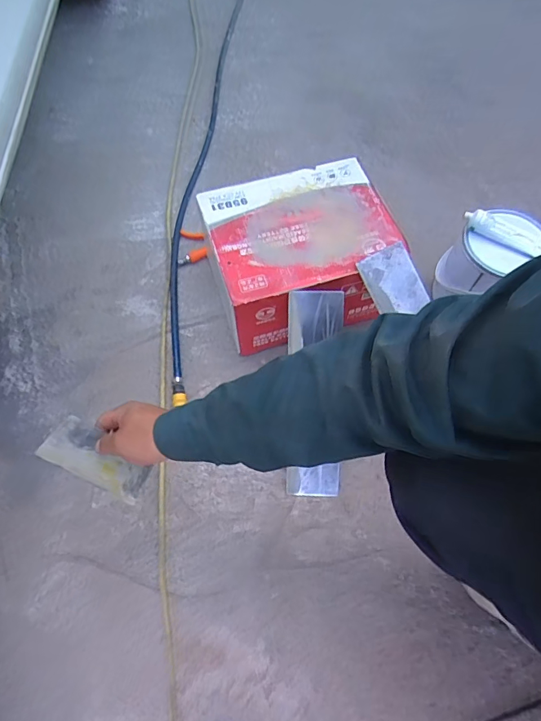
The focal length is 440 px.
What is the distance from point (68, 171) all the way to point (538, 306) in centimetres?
114.8

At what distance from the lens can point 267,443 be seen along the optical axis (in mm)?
445

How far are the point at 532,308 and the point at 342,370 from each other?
162 millimetres

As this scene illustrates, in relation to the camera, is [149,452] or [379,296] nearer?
[149,452]

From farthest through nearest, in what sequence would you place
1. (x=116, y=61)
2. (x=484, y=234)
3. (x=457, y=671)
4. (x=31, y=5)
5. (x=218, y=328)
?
1. (x=116, y=61)
2. (x=31, y=5)
3. (x=218, y=328)
4. (x=484, y=234)
5. (x=457, y=671)

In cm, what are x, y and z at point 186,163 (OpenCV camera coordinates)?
(-20.4, -48.0, 106.1)

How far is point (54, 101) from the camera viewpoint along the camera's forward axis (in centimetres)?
116.8

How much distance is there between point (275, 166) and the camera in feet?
3.51

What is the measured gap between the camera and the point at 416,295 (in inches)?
28.39

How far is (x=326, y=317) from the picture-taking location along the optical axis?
2.284ft

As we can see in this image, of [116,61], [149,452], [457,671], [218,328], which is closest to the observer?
[149,452]

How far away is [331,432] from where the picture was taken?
16.21 inches

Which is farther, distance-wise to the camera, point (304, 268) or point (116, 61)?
point (116, 61)

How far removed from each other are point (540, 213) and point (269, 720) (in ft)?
3.70

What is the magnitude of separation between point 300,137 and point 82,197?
0.55 meters

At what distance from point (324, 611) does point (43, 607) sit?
42.9cm

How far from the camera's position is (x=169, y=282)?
0.92 meters

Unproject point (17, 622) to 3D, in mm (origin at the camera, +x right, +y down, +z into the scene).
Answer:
(-380, 394, 656)

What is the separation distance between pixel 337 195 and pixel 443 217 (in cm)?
36.9

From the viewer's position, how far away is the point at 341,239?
2.436 ft

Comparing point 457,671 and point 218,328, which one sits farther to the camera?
point 218,328

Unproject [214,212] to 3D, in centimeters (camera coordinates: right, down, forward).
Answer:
(-9.9, -26.1, 76.8)

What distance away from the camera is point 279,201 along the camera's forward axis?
0.77 m
